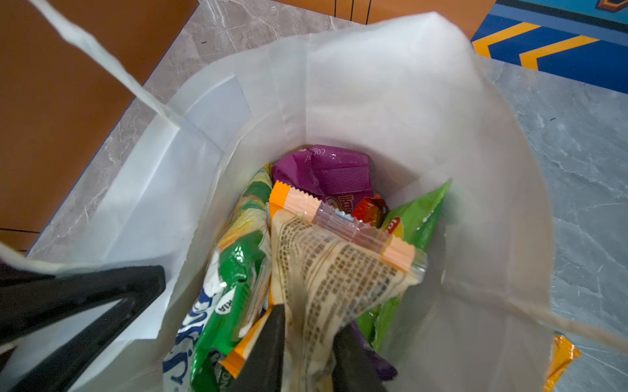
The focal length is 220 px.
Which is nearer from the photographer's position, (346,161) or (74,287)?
(74,287)

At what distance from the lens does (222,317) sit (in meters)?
0.103

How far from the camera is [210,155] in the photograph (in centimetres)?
12.8

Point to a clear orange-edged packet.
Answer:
(339,271)

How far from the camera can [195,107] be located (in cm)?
10.3

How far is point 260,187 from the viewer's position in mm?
166

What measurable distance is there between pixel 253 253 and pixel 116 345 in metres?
0.078

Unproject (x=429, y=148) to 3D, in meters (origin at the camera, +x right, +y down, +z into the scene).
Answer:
(0.080, -0.025, 0.143)

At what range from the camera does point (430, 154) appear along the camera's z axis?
144mm

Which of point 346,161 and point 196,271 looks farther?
point 346,161

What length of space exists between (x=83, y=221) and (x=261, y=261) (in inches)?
18.48

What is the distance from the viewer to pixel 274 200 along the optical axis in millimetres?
114

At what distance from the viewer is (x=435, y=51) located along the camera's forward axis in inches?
3.93

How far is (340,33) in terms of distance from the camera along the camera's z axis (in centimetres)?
10.3

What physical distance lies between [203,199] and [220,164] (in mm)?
24

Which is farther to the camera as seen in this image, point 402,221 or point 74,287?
point 402,221

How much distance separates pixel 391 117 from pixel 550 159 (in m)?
0.386

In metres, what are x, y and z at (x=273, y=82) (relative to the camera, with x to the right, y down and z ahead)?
(-0.018, -0.055, 0.121)
